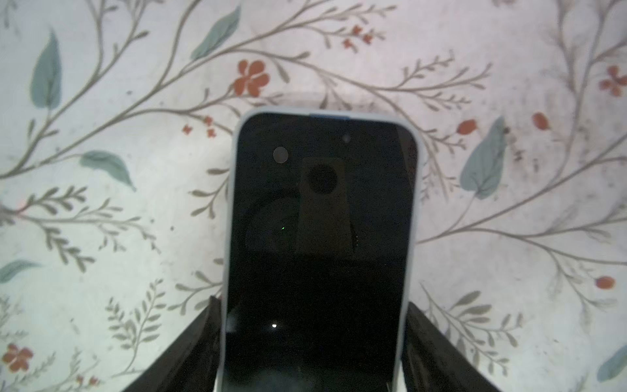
Between the phone at x=318, y=210 and the point at x=86, y=363, the distance is 12.9 cm.
The distance of the point at x=553, y=302 from the point at x=464, y=189 is about 6.1 cm.
The photo places the phone at x=318, y=210 at a depth of 8.5 cm.
The point at x=355, y=209 sits 8.5 cm from the camera.
The point at x=425, y=198 and the point at x=83, y=166 sit about 15.2 cm from each other.
In the real scene, the point at x=237, y=250 and the point at x=355, y=209 are separated by 4.9 cm, point to point.
